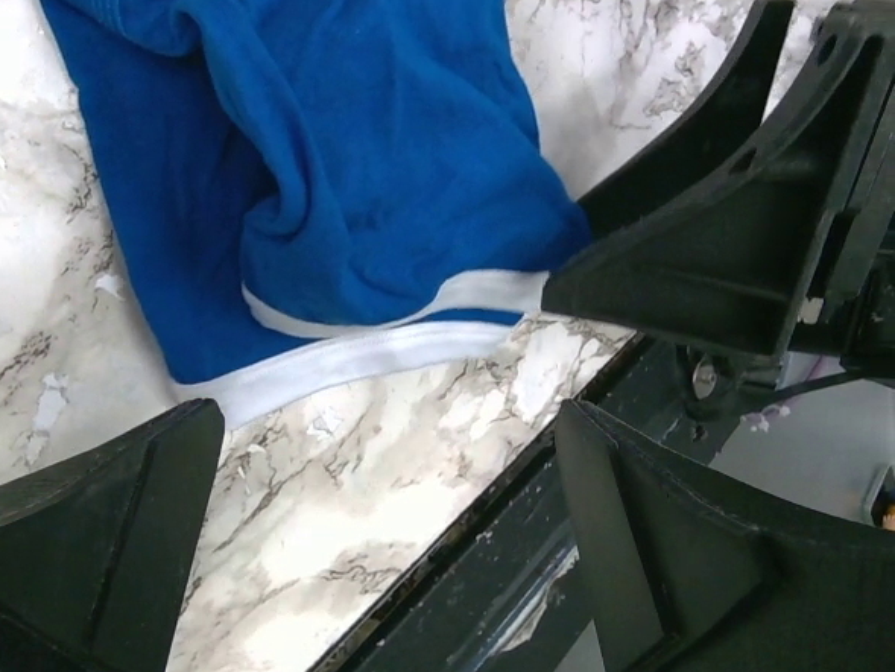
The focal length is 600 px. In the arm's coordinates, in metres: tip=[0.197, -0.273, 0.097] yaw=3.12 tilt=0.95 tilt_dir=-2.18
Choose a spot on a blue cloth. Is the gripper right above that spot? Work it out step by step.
Blue cloth: at (312, 136)
Going straight down, the gripper lands at: (262, 372)
Gap right in the image ≈ -0.006 m (measured parallel to the ground, though from here the point appears right of the landing spot)
Gap up in the image ≈ 0.071 m
Image right, in the arm's axes = (cos(yaw), sin(yaw)) = (cos(3.12), sin(3.12)) = (-1.000, 0.022)
Image up, in the arm's axes = (-sin(yaw), cos(yaw)) = (-0.022, -1.000)
Move = gap right × image right + gap up × image up = -0.006 × (-1.000, 0.022) + 0.071 × (-0.022, -1.000) = (0.004, -0.071) m
New position = tip + move = (0.197, -0.273) + (0.004, -0.071) = (0.201, -0.344) m
Length of the move = √(0.004² + (-0.071)²) = 0.071 m
Lined up (within 0.02 m)? 0.071 ≥ 0.02, so no
